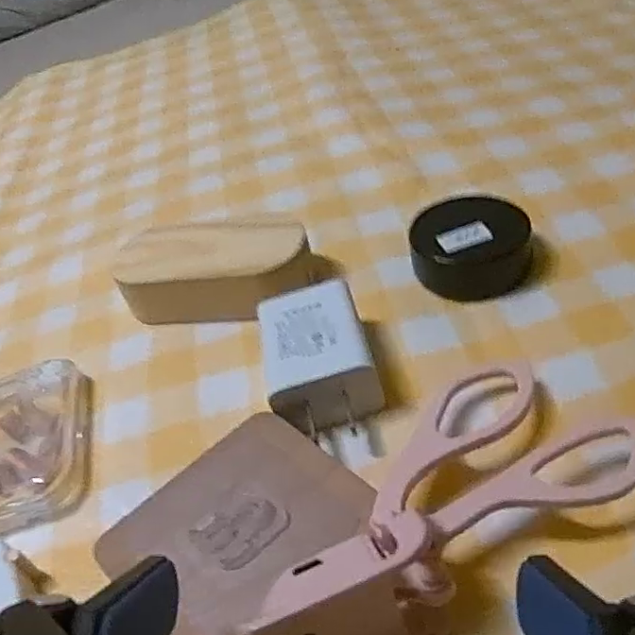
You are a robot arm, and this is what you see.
Input: If I poke the right side of the pink eyelash curler, as seen in the image, does it move closer to the wooden block at (x=187, y=271)?
Output: yes
Input: Which would be the incorrect pick if the instruction was 'take the one on the right in this view', the wooden block at (x=187, y=271) or the pink eyelash curler?
Output: the wooden block
Input: Suppose a depth sensor's output is colored so far things are bright and near things are dark. Which of the wooden block at (x=187, y=271) or the pink eyelash curler shows up brighter?
Output: the wooden block
Input: In 'the wooden block at (x=187, y=271) is ___ the camera than the pink eyelash curler', which phrase, closer to or farther from, would make the sentence wrong?
Output: closer to
